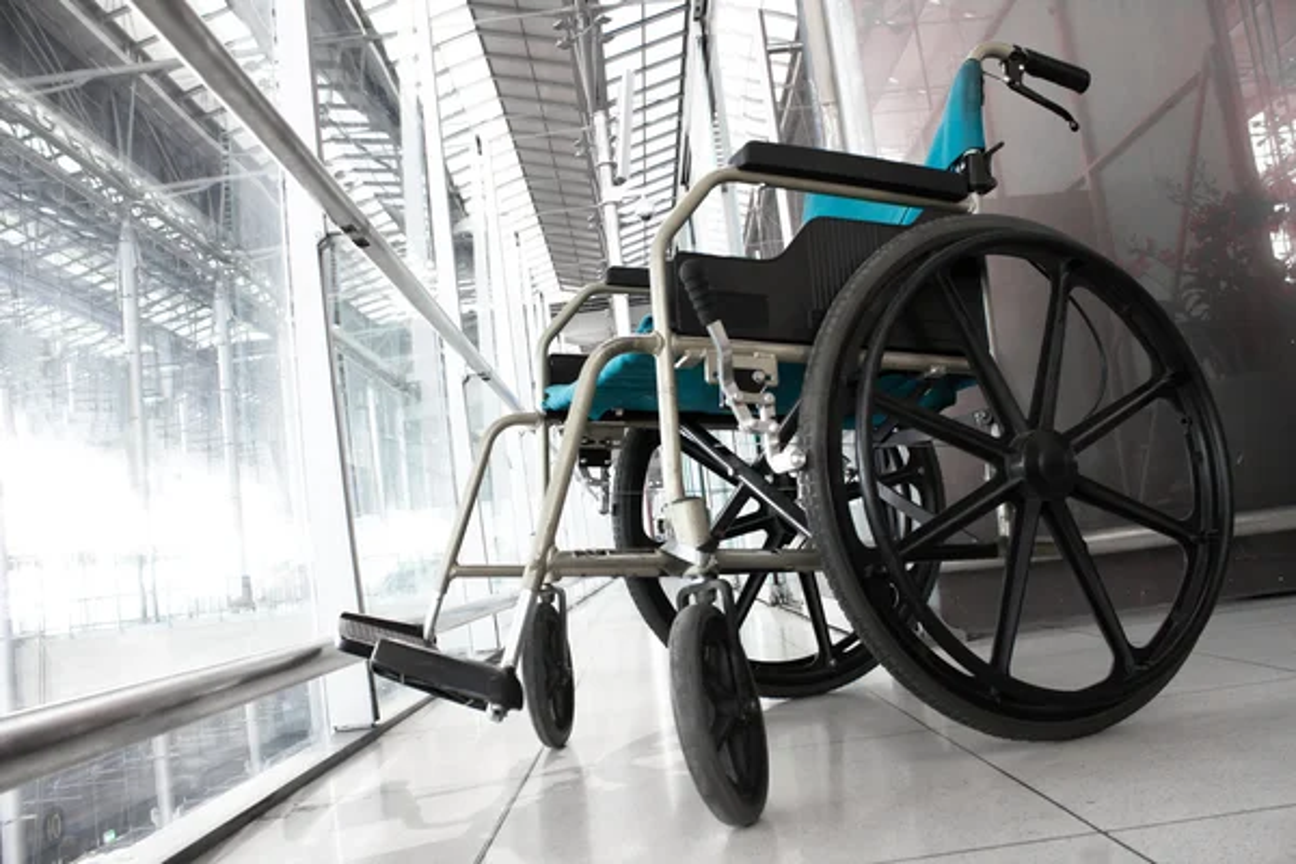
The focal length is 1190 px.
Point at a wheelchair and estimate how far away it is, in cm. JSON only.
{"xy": [845, 459], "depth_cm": 134.3}
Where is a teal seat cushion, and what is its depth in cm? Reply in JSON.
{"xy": [705, 398], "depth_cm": 149.5}
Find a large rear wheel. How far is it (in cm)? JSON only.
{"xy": [1024, 476], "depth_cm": 126.0}
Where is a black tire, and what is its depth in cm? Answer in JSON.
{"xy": [1029, 489], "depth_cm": 126.3}
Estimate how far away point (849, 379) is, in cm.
125.2
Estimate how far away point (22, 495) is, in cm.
106.2
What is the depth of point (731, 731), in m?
1.099
